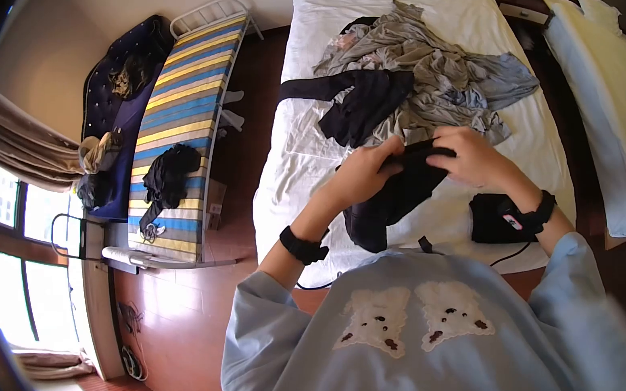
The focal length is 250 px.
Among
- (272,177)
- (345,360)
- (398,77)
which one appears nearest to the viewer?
(345,360)

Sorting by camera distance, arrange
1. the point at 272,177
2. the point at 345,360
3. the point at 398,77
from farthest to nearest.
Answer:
the point at 272,177
the point at 398,77
the point at 345,360

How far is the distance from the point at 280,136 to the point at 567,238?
92.1cm

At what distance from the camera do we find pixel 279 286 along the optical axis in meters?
0.31

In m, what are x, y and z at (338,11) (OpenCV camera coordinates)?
(0.096, -0.929, 0.999)

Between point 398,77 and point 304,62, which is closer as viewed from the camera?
point 398,77

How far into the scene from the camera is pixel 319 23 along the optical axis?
1.01 meters

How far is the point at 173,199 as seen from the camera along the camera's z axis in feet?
3.92

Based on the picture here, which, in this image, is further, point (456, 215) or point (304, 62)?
point (304, 62)

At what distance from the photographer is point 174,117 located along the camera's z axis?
1.38 meters

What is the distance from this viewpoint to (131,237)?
1365 mm

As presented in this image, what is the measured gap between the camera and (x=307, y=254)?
32.3 cm

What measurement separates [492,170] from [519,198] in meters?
0.06

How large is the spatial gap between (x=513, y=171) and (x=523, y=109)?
0.79 meters

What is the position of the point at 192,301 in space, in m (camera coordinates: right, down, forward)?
(-0.924, 0.795, 1.578)

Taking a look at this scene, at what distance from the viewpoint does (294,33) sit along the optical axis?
1.08 meters

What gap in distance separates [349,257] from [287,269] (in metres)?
0.46

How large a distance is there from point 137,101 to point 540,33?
129.12 inches

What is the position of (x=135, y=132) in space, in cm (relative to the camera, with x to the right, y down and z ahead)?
(-138.1, -43.6, 148.9)

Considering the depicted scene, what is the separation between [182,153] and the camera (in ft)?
4.03

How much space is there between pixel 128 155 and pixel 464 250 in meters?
2.00

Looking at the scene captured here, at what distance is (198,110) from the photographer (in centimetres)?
132.5
